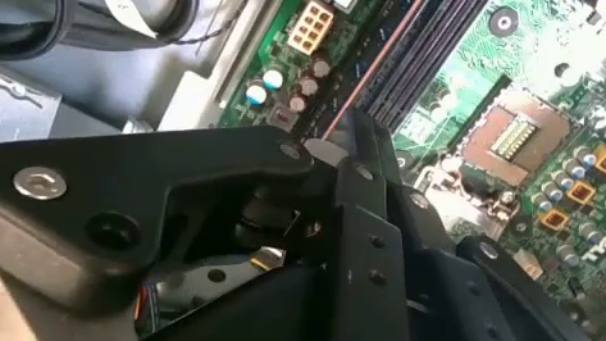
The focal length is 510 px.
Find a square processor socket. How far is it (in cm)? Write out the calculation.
Pixel: (520, 128)
Edge pixels: (486, 172), (544, 103)
Size in pixels = √((544 - 486)² + (172 - 103)²) = 90 px
Actual size ≈ 4.0 cm
Depth = focal length · actual size / size in pixels = 510 · 4.0 / 90 = 22.7 cm
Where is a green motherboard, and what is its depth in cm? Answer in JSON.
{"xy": [575, 133], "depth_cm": 22.9}
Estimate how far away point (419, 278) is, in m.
0.096
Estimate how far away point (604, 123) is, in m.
0.227
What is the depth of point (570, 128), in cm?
22.5
